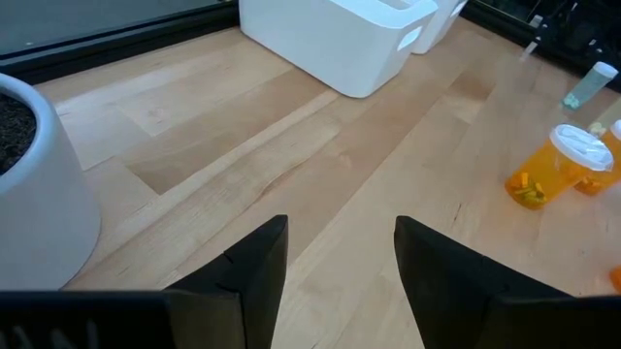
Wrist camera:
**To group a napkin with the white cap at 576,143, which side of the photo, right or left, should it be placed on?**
right

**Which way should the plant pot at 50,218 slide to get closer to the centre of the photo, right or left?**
right

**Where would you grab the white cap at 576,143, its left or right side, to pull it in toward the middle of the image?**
left

